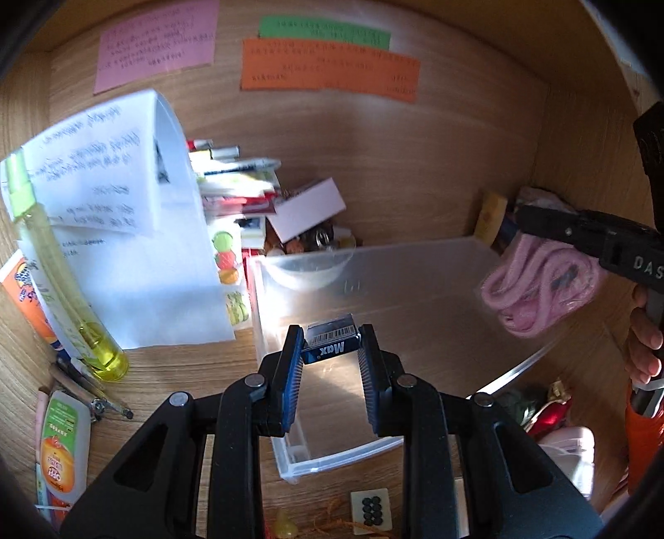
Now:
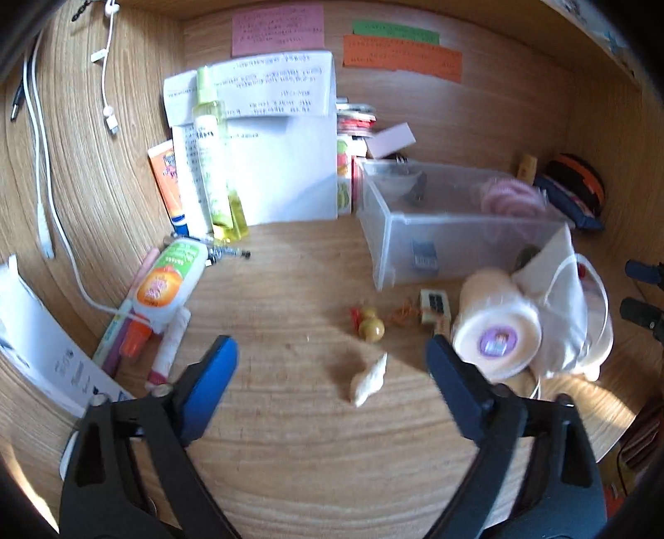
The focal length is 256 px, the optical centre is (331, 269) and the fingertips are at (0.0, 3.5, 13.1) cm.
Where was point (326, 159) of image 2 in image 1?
[200, 267]
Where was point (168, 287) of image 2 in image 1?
[64, 469]
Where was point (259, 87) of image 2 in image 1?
[70, 179]
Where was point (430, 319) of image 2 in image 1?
[364, 533]
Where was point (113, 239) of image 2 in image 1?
out of view
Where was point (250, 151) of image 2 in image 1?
[101, 263]
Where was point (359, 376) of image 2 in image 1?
out of view
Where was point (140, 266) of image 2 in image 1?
[35, 418]
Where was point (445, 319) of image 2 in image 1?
[384, 533]
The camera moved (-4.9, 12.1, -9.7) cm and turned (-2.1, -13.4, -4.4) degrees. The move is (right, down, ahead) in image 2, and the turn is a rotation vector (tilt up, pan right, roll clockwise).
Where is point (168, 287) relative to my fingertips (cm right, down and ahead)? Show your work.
In image 1: (64, 469)
Lens distortion: too large to triangulate
Depth by eye ≈ 20.5 cm
Right of the camera ≈ -15.4 cm
Down from the camera ≈ 1.8 cm
Offset = (right, down, depth) - fingertips = (-15.4, 1.8, 20.5) - (0.0, 3.5, 13.1) = (-15.4, -1.7, 7.4) cm
Between the fingers? no
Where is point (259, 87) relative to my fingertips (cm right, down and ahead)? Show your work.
In image 1: (70, 179)
Lens distortion: too large to triangulate
Depth by eye ≈ 20.3 cm
Right of the camera ≈ -7.3 cm
Down from the camera ≈ -18.4 cm
Offset = (right, down, depth) - fingertips = (-7.3, -18.4, 20.3) - (0.0, 3.5, 13.1) = (-7.3, -21.9, 7.2) cm
Between the fingers? no
